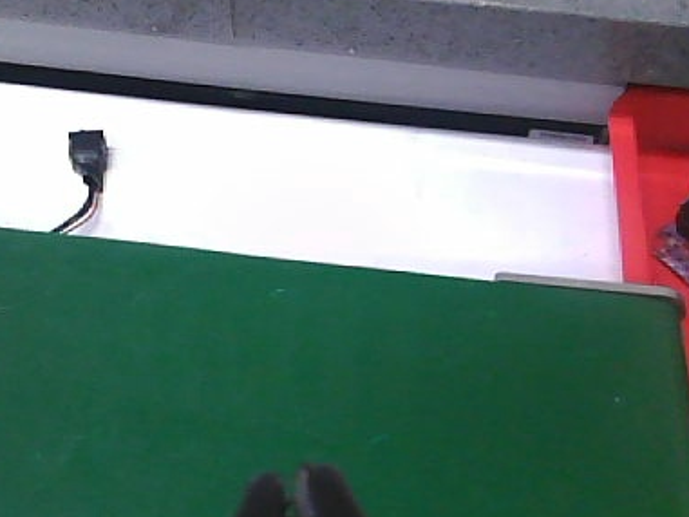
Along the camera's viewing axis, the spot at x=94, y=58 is 0.55 m out.
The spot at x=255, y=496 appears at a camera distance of 0.10 m.
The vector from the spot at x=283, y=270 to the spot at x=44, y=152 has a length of 0.22 m.
